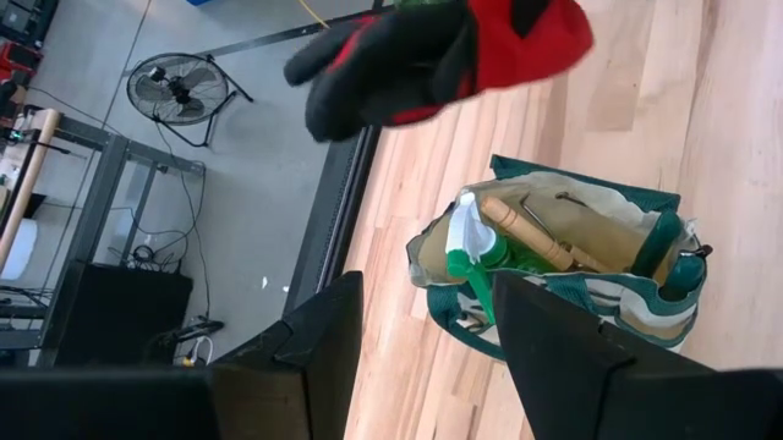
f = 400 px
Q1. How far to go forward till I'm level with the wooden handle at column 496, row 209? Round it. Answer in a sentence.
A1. The forward distance from the fingertips along the gripper's pointing direction to the wooden handle at column 496, row 209 is 21 centimeters.

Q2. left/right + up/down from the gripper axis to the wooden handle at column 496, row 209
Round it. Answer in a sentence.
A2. Aligning the claw with the wooden handle at column 496, row 209 in the end effector's frame takes 7 centimeters right and 4 centimeters down.

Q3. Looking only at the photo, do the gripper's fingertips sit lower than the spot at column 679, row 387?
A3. No.

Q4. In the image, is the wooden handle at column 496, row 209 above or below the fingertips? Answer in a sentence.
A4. In the image, the wooden handle at column 496, row 209 is above the fingertips.

